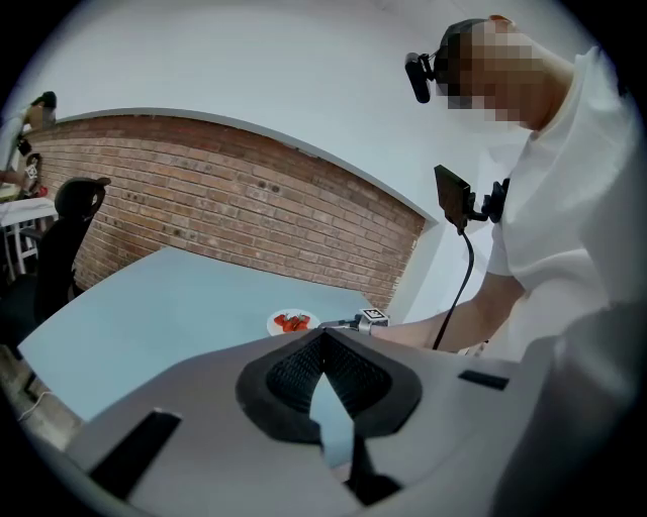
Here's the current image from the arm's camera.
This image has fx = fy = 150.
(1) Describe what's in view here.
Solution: A gripper is in front of a pale blue table holding a white plate of red items, with a person in a white shirt on the right and a brick wall and an office chair behind.
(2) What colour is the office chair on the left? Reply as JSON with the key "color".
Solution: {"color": "black"}
(3) Work out how far the spot at pixel <240, 176> is from the camera's viewpoint. (Unit: millimeters) A rough figure will do. Digits only.
Solution: 630
(4) Which is the more faraway one, the plate seen at <277, 329> or the spot at pixel <294, 140>?
Solution: spot at pixel <294, 140>
(5) How far into the scene is the spot at pixel <310, 132>, counting from the camera in millimeters? A rough figure will do. Digits only.
Solution: 541
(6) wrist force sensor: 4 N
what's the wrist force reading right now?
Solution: 4 N
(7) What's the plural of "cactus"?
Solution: Cacti or cactuses
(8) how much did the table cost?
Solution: I can't tell the table's price from a photo.
